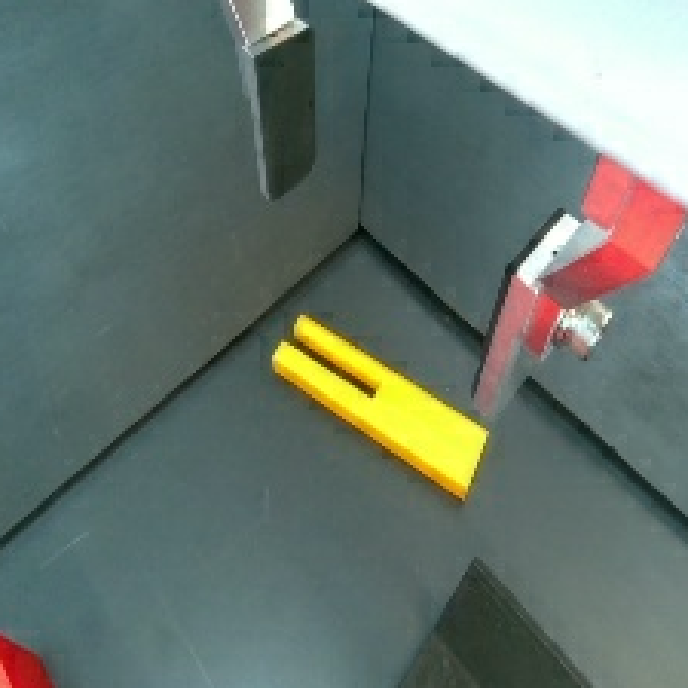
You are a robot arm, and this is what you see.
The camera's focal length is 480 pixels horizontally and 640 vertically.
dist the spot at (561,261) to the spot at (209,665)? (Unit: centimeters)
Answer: Close to 24.4 cm.
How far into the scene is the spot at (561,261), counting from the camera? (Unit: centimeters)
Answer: Somewhere near 10.6 cm.
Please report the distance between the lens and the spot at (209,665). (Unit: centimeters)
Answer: About 25.8 cm from the camera.
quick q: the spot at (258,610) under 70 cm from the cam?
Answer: Yes
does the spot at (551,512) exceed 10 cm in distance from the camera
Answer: Yes
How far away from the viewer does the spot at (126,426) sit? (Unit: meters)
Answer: Roughly 0.321 m.
